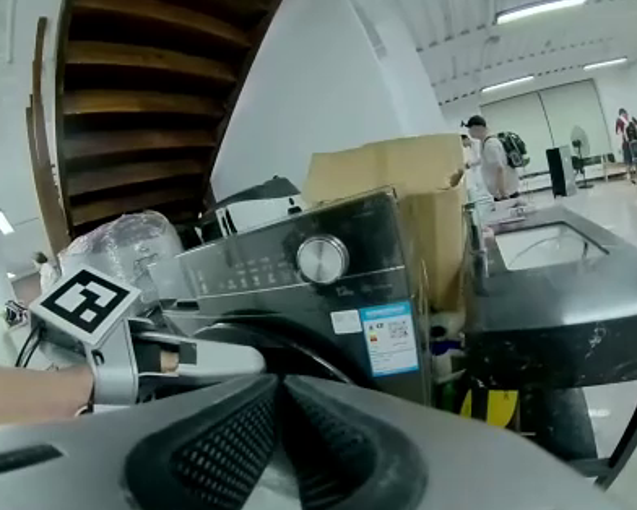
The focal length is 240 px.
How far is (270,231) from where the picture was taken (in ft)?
1.120

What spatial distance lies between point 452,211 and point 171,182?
6.772 feet

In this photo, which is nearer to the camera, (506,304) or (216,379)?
(216,379)

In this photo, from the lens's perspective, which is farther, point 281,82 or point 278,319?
point 281,82

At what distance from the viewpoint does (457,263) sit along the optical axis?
0.803 meters

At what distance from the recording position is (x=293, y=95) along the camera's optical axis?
1.426 metres

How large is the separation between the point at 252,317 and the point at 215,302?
86 mm

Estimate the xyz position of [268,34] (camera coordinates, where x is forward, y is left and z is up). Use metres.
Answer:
(1.316, 0.295, 1.509)

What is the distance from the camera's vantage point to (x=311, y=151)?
1526 millimetres

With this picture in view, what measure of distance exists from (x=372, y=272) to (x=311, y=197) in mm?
679

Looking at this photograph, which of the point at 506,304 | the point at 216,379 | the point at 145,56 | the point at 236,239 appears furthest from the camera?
the point at 145,56

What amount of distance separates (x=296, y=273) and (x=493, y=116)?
268.16 inches

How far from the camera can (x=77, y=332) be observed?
0.369 ft

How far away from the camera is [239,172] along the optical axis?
6.029 feet

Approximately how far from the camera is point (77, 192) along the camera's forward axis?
1.079 metres

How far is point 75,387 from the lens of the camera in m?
0.103

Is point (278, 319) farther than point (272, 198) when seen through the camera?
No

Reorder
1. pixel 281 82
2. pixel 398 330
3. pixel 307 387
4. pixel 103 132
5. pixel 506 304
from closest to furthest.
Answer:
1. pixel 307 387
2. pixel 398 330
3. pixel 506 304
4. pixel 103 132
5. pixel 281 82

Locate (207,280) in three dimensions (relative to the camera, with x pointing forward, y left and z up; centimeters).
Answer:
(41.6, 20.2, -4.7)

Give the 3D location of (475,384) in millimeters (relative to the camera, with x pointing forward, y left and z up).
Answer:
(439, -329, -263)

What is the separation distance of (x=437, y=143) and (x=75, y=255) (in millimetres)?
1472

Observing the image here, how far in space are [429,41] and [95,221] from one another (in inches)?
172.16

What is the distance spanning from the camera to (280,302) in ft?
1.197
